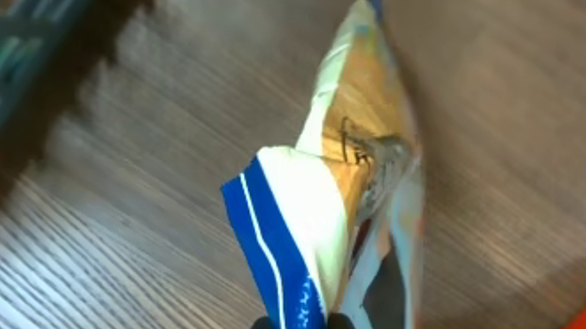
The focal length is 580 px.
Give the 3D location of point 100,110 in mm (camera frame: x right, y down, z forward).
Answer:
(-110, -31, 330)

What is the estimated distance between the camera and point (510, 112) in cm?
30.0

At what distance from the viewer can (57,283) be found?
0.347 m

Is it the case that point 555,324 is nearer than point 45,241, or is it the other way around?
point 555,324

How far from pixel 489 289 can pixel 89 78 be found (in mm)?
253

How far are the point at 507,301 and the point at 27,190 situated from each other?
281 mm

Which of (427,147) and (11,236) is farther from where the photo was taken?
(11,236)

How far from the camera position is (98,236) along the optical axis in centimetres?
34.0

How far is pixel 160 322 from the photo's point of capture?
341 mm

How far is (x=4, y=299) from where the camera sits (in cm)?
35.4

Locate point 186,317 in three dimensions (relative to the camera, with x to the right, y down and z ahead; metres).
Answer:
(-0.062, 0.089, 0.339)

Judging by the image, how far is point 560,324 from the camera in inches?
12.20

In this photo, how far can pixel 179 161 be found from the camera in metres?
0.327

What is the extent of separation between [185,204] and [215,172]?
2.6 centimetres

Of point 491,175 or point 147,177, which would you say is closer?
point 491,175

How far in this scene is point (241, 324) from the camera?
33.5 centimetres

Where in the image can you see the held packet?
(301,287)

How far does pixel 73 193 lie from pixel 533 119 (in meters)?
0.261
